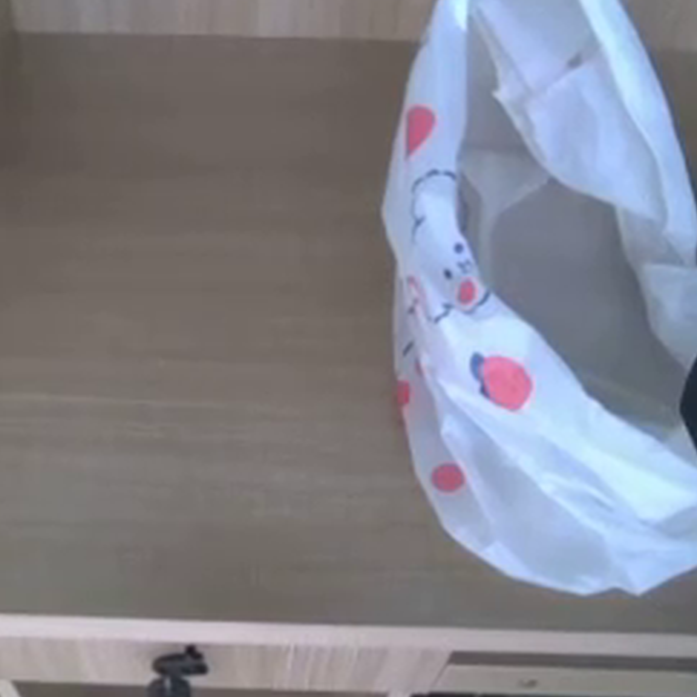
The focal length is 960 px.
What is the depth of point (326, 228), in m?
0.618
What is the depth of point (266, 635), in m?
0.473
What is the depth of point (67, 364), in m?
0.554
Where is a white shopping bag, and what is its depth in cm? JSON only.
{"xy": [542, 214], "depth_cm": 61.1}
